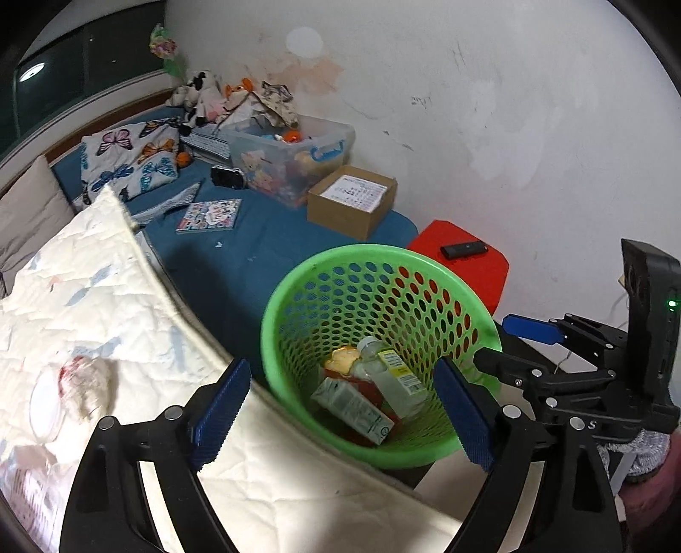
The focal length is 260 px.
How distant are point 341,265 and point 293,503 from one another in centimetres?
27.8

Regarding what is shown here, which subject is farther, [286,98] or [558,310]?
[286,98]

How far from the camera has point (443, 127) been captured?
0.634 metres

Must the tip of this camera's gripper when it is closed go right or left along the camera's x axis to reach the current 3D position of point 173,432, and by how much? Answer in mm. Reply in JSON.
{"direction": "left", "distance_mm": 50}

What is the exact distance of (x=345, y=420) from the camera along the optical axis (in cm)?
31.3

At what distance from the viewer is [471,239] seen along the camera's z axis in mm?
700

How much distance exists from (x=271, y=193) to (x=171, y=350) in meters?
0.796

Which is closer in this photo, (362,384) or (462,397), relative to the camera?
(462,397)

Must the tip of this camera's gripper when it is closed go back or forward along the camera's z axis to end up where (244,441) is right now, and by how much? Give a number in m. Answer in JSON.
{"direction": "forward", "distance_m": 0.024}

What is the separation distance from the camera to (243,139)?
2.504 ft

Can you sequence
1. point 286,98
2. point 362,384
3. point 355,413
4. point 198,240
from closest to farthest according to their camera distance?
point 355,413 → point 362,384 → point 198,240 → point 286,98

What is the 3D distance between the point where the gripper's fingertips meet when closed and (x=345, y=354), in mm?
349

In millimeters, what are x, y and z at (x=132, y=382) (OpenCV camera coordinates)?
(-179, 80, 163)

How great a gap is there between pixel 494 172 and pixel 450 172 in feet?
0.472

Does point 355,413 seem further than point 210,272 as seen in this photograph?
No

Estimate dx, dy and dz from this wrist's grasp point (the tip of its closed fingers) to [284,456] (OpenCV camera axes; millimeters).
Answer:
(-38, 80, 22)

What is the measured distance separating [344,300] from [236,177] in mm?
782

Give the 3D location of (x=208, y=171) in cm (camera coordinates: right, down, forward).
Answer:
(-62.9, -56.7, 105.0)

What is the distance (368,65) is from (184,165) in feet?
3.375

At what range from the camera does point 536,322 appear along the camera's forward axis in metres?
0.177

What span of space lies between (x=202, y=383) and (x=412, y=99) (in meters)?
0.867

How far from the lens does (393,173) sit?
0.841 metres

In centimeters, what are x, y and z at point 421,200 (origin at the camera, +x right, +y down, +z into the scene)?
(27.9, -30.7, 84.1)

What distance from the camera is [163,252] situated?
0.683 m

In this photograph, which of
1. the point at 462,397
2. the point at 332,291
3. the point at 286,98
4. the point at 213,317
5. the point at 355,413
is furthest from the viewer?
the point at 286,98

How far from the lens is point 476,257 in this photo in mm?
644

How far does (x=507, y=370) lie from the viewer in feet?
0.449
